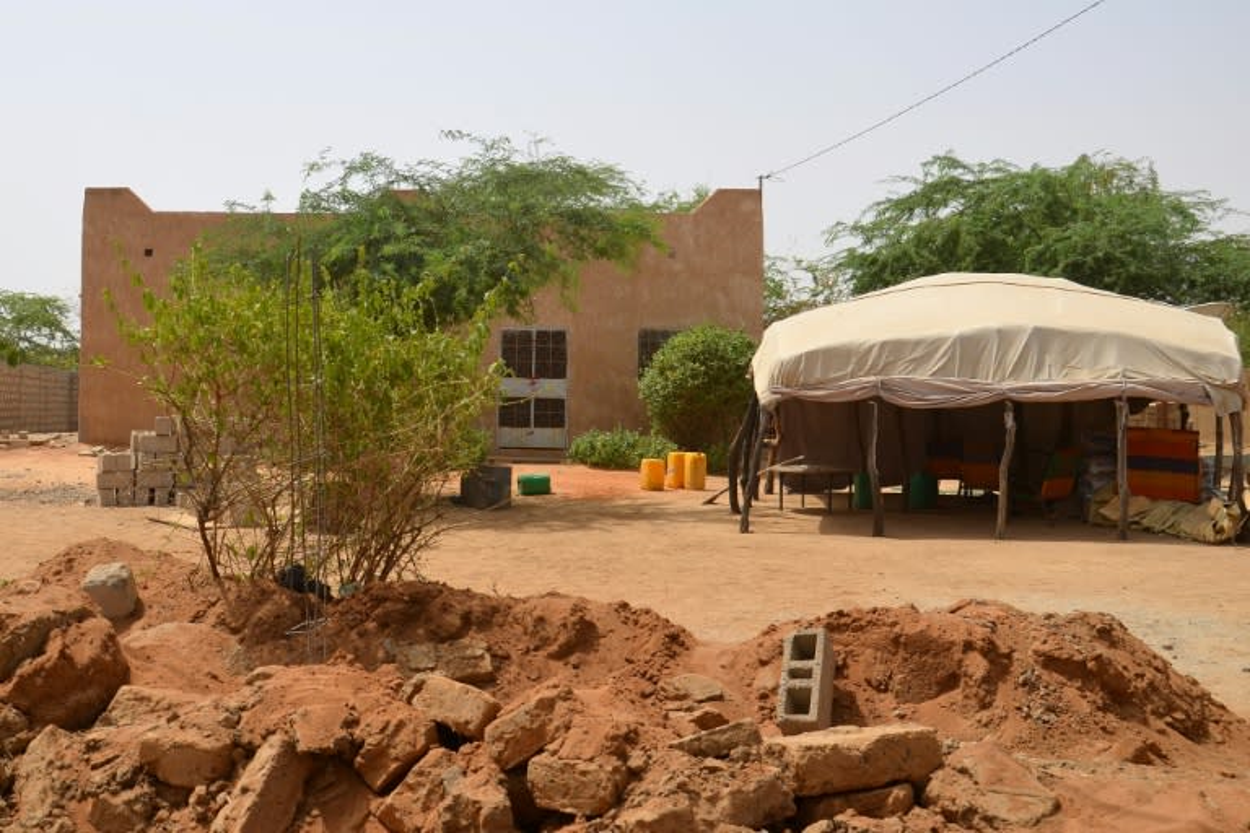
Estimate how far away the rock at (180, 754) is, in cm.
429.3
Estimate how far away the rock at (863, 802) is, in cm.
393.9
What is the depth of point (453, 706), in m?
4.367
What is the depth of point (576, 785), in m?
3.902
